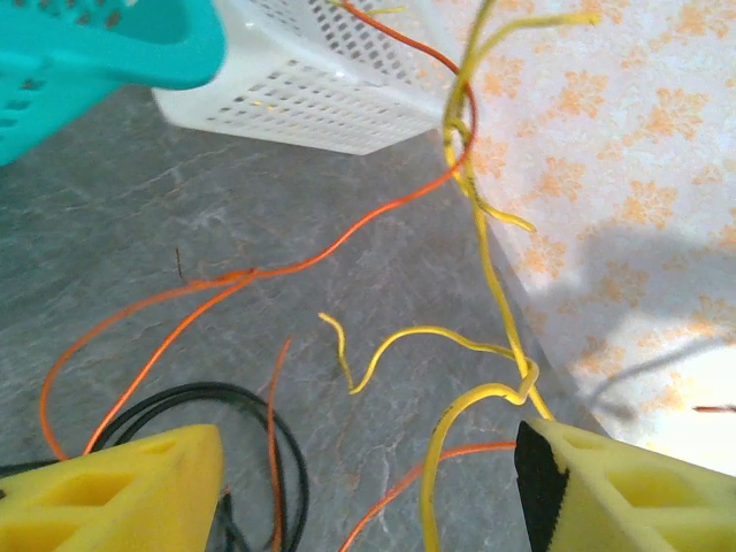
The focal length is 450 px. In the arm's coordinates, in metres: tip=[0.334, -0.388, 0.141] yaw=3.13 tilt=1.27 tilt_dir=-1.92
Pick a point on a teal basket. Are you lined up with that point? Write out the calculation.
Teal basket: pixel (67, 51)
Going straight down, the gripper lands at: (123, 523)
Offset right in the picture: about -0.082 m
Offset up in the picture: about 0.075 m
Picture right, in the arm's axes = (cos(yaw), sin(yaw)) = (cos(3.13), sin(3.13)) = (-1.000, 0.012)
Picture up, in the arm's axes = (-sin(yaw), cos(yaw)) = (-0.012, -1.000)
Move = offset right * picture right + offset up * picture up = -0.082 * (-1.000, 0.012) + 0.075 * (-0.012, -1.000) = (0.081, -0.076) m
New position = tip + move = (0.334, -0.388) + (0.081, -0.076) = (0.415, -0.464) m
Distance to move = sqrt(0.081^2 + (-0.076)^2) = 0.111 m
Lined up (within 0.02 m)? 0.111 >= 0.02, so no
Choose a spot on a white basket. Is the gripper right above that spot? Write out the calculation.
White basket: pixel (282, 79)
Going straight down, the gripper lands at: (123, 523)
Offset right in the picture: about -0.015 m, after correcting for the viewing angle (in raw pixels, the point is right of the landing spot)
Offset up in the picture: about 0.182 m
Picture right, in the arm's axes = (cos(yaw), sin(yaw)) = (cos(3.13), sin(3.13)) = (-1.000, 0.012)
Picture up, in the arm's axes = (-sin(yaw), cos(yaw)) = (-0.012, -1.000)
Move = offset right * picture right + offset up * picture up = -0.015 * (-1.000, 0.012) + 0.182 * (-0.012, -1.000) = (0.013, -0.182) m
New position = tip + move = (0.334, -0.388) + (0.013, -0.182) = (0.347, -0.570) m
Distance to move = sqrt(0.013^2 + (-0.182)^2) = 0.182 m
Lined up (within 0.02 m)? 0.182 >= 0.02, so no
